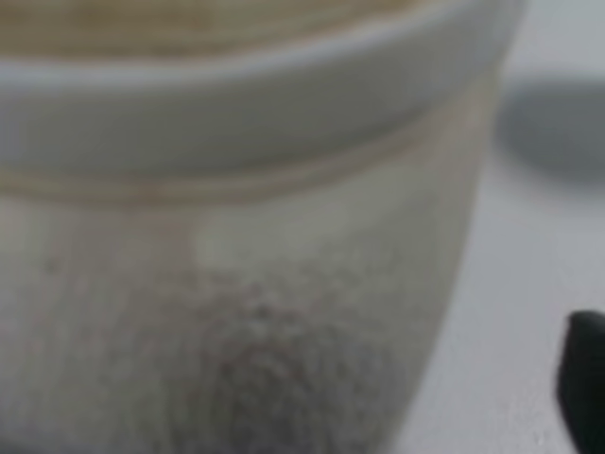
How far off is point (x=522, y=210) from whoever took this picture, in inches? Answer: 7.1in
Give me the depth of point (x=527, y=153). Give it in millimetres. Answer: 199mm
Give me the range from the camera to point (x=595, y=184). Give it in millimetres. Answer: 188mm
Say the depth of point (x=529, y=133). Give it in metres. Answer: 0.207m
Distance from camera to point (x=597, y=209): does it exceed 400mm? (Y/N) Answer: N
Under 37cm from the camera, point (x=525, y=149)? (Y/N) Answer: Y
